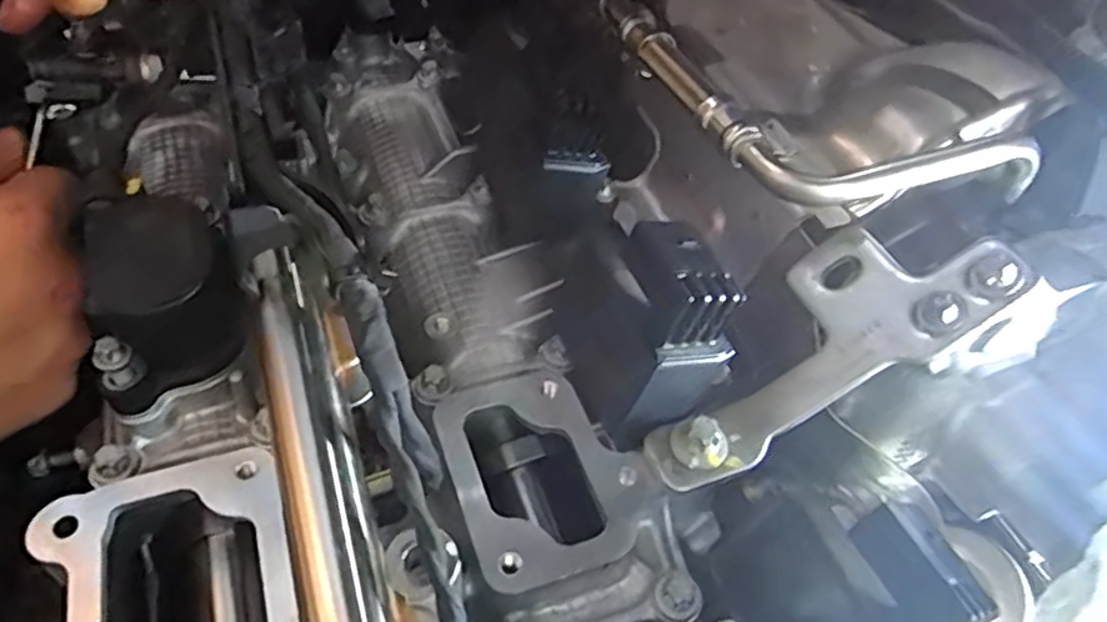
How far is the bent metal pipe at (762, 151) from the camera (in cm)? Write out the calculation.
Edges: (600, 3), (1040, 151)
Real size: about 17.0 cm
Size in the image = sqrt((1040 - 600)^2 + (151 - 3)^2) = 464 px
Focal length: about 750 px
Depth = focal length * real size / size in the image = 750 * 17.0 / 464 = 27.5 cm
